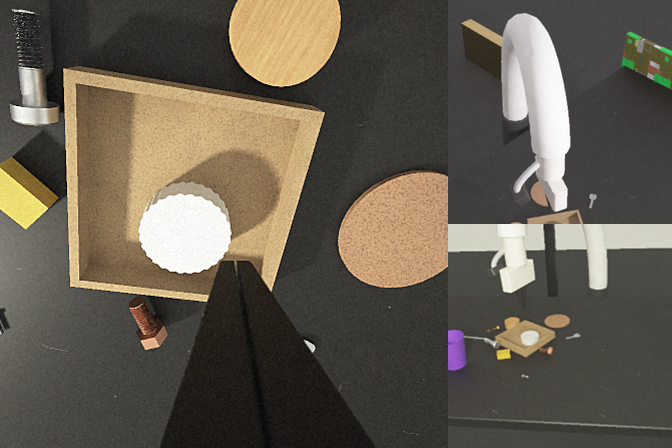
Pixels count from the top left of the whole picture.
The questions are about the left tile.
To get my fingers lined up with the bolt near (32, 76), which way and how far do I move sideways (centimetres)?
Maybe 9.4 cm to the left.
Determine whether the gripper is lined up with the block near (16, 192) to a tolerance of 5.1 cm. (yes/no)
No
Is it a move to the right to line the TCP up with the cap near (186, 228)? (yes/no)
No
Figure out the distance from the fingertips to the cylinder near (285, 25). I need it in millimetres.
About 109 mm from the cylinder near (285, 25).
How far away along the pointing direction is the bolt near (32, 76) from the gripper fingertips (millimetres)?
That'd be 74 mm.
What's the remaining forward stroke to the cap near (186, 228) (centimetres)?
Still 7.2 cm.
